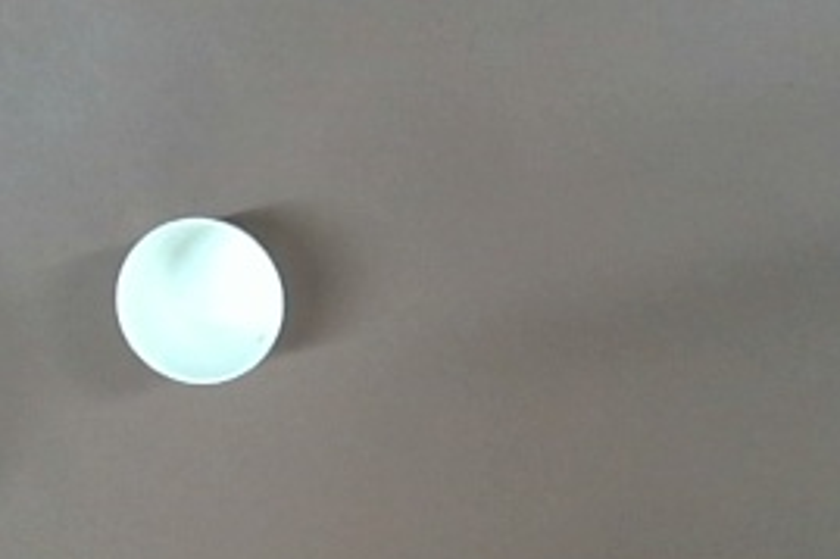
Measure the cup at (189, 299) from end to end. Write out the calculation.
Real size ≈ 7.8 cm
Endpoints: (117, 299), (282, 299)
Apparent size = 282 - 117 = 165 px
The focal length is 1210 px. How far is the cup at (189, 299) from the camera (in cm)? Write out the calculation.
Depth = focal length * real size / apparent size = 1210 * 7.8 / 165 = 57.2 cm
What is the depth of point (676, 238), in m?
0.63
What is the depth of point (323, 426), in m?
0.65
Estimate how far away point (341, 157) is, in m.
0.63
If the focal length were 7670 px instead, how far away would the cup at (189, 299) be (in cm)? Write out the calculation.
Depth = focal length * real size / apparent size = 7670 * 7.8 / 165 = 362.6 cm
